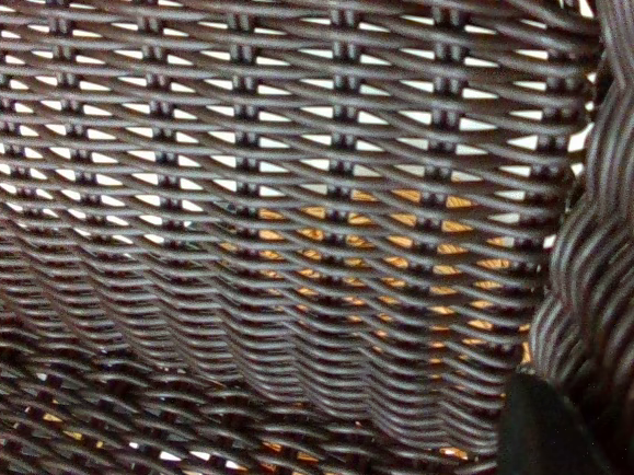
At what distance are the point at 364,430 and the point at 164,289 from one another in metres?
0.078

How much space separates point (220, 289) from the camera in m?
0.204

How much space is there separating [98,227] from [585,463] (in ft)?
0.522

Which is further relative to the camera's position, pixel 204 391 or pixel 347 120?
pixel 204 391

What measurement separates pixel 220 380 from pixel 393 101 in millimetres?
118

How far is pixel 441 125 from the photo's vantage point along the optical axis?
0.512ft

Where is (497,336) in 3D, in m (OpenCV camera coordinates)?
(0.048, 0.026, 0.177)

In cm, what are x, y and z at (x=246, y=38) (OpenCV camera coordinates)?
(-1.7, -4.9, 16.4)

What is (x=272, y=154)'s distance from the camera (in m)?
0.174

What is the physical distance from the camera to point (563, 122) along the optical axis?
5.82 inches

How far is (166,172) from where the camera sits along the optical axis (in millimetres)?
187

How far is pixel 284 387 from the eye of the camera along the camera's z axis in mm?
219

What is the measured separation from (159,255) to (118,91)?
0.051 meters

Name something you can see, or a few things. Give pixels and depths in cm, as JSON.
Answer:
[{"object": "dark weave", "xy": [297, 193], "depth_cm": 17.7}]

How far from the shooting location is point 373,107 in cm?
16.0

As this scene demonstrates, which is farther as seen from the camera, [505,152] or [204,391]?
[204,391]

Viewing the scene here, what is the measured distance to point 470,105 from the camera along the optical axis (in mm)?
153
